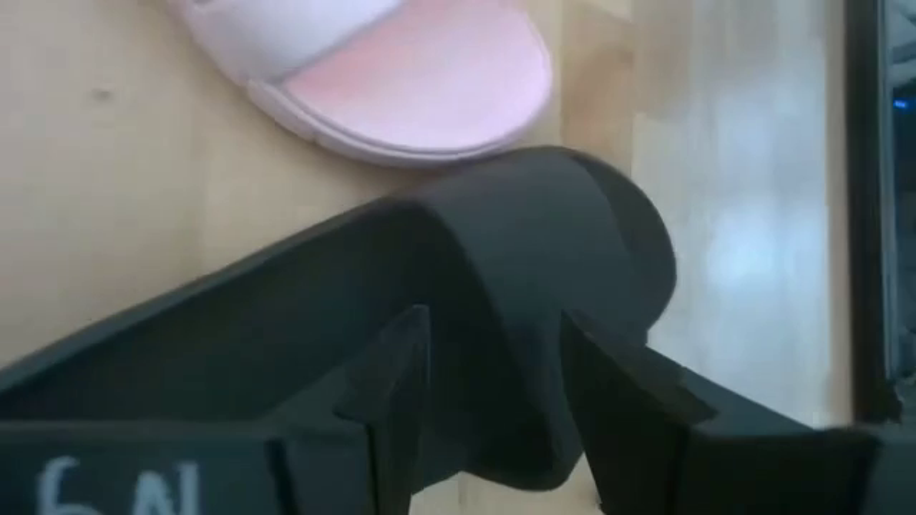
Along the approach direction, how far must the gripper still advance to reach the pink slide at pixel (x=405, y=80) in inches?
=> Around 2.1 inches
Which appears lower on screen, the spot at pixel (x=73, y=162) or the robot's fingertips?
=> The robot's fingertips
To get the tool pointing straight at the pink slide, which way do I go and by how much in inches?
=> Left: 1.0 inches; up: 2.2 inches
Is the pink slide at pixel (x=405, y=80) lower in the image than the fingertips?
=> No
